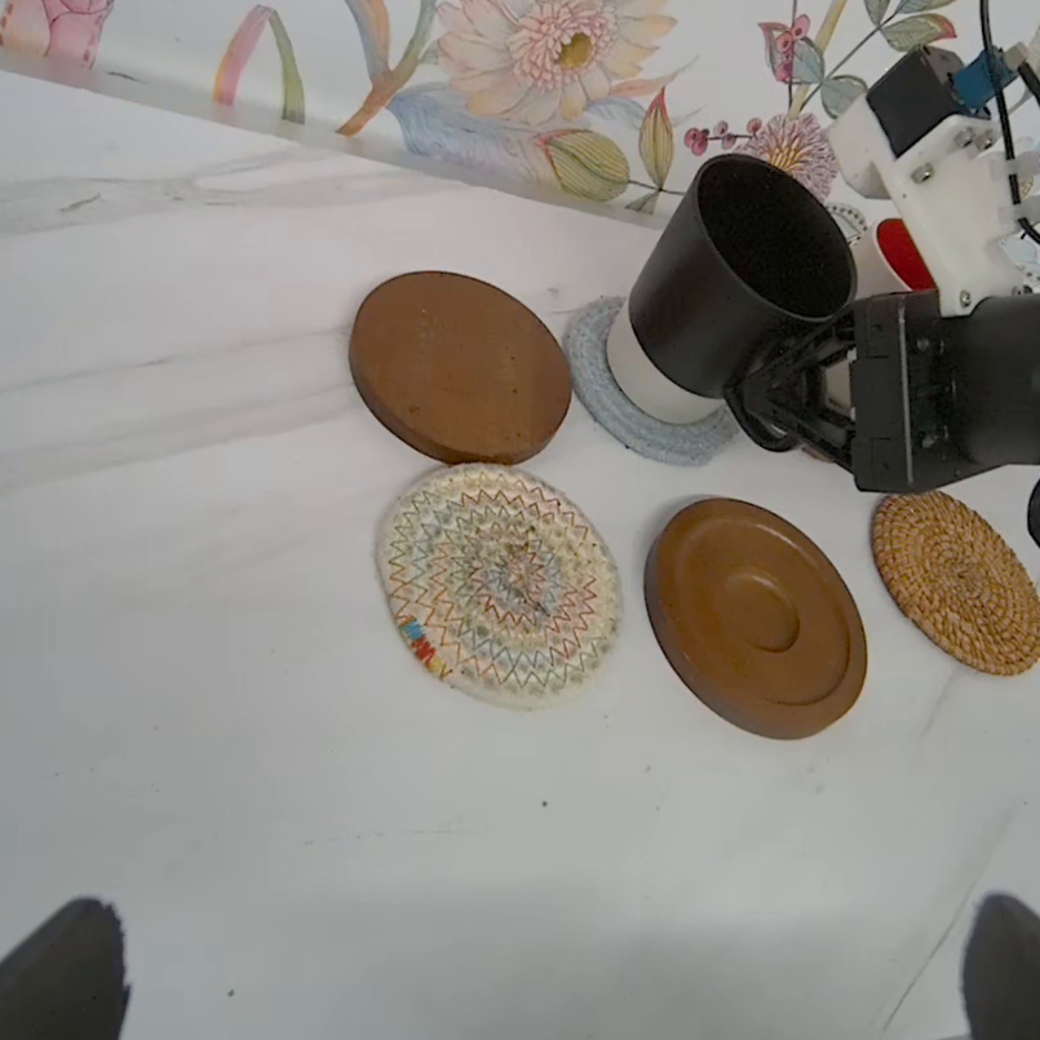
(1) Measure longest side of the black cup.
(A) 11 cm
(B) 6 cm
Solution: (A) 11 cm
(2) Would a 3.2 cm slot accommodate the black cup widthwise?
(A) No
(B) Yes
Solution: (A) No
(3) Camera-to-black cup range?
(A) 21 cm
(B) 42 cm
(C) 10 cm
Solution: (B) 42 cm
